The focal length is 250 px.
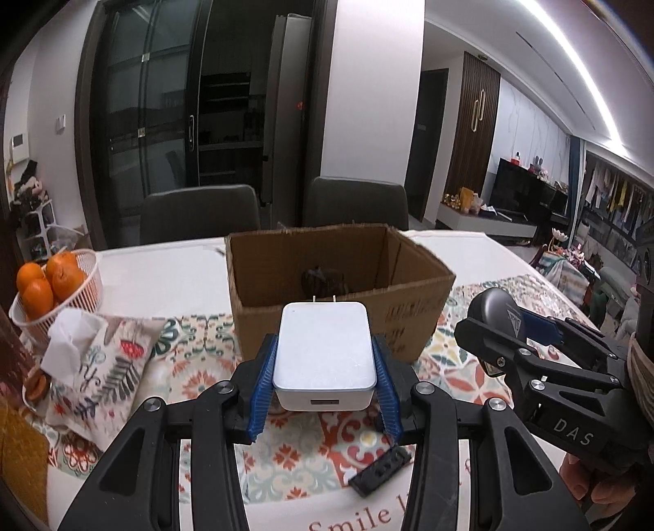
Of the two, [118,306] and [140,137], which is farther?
[140,137]

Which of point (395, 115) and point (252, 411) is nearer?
point (252, 411)

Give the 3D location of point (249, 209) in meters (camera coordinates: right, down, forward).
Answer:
(-0.207, -0.188, 0.656)

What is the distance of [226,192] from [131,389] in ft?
1.84

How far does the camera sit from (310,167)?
53.72 inches

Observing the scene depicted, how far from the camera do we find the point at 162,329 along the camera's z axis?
0.31 meters

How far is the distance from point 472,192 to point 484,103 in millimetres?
1140

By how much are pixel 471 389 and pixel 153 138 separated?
1721 mm

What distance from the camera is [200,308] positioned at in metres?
0.39

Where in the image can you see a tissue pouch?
(94,360)

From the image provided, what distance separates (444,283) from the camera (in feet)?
0.79

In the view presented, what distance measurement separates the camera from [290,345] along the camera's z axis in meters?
0.11

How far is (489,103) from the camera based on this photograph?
1901mm

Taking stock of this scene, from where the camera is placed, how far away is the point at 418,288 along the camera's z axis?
0.23 meters

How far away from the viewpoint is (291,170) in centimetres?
152.9

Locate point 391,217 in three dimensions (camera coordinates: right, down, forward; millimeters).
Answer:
(246, -221, 873)

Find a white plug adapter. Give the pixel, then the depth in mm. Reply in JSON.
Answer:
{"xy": [324, 353], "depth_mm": 105}

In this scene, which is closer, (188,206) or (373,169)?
(188,206)

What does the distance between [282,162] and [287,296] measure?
4.554ft

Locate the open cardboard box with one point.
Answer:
(339, 294)

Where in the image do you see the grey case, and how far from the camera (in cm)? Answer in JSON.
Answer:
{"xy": [496, 314], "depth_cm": 12.3}
